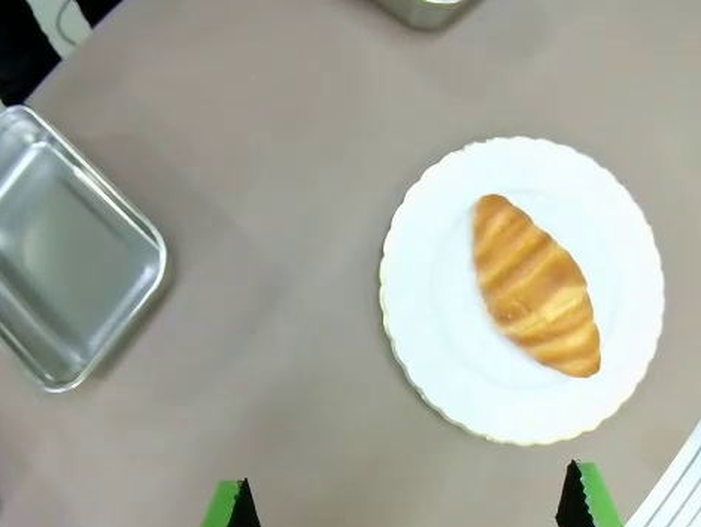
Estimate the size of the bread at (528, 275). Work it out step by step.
Physical size ≈ 12.2 cm
Opposite edges: (509, 201), (554, 370)
Size in pixels = √((554 - 509)² + (370 - 201)²) = 175 px
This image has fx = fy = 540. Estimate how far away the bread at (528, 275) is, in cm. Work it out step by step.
Distance = focal length × physical size / size in pixels = 540 × 12.2 / 175 = 37.6 cm
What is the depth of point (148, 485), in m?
0.362
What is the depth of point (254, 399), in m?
0.369
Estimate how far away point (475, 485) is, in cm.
38.5
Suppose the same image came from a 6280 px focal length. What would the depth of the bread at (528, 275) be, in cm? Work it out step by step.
Distance = focal length × physical size / size in pixels = 6280 × 12.2 / 175 = 437.8 cm
